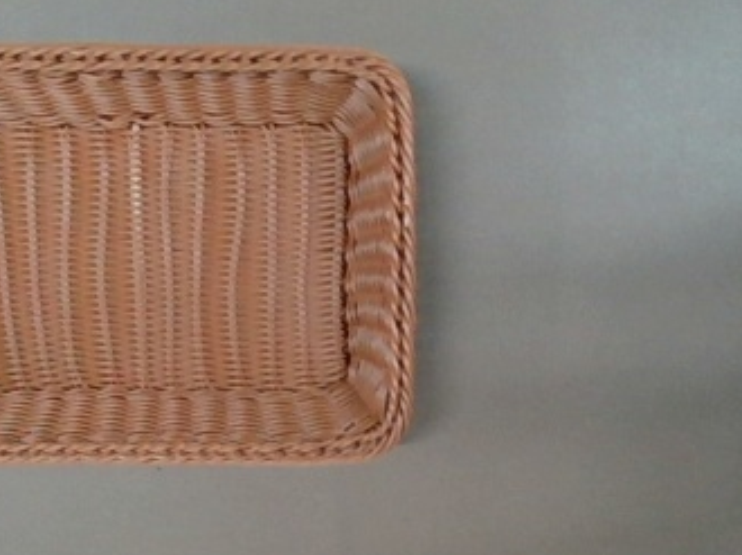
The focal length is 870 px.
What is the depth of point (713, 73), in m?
0.573
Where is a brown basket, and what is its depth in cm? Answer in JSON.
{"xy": [106, 255], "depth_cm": 57.4}
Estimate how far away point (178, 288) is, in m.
0.580
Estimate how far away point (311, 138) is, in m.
0.565
